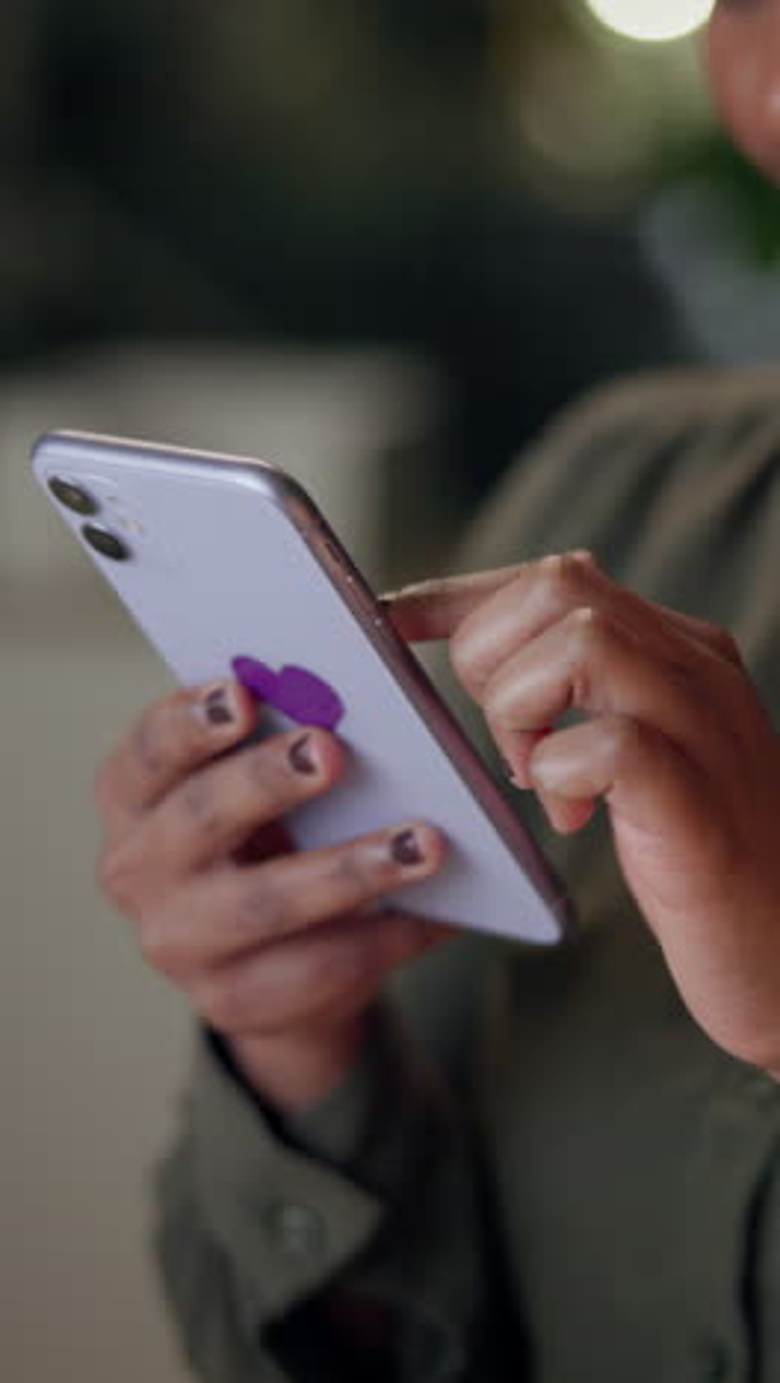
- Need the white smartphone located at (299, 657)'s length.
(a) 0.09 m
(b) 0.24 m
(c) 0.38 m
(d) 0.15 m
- d
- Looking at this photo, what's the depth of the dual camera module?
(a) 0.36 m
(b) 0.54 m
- b
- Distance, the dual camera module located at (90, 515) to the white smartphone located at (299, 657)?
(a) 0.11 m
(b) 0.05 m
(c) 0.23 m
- b
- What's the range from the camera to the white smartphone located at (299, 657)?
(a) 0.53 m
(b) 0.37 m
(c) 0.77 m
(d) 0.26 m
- a
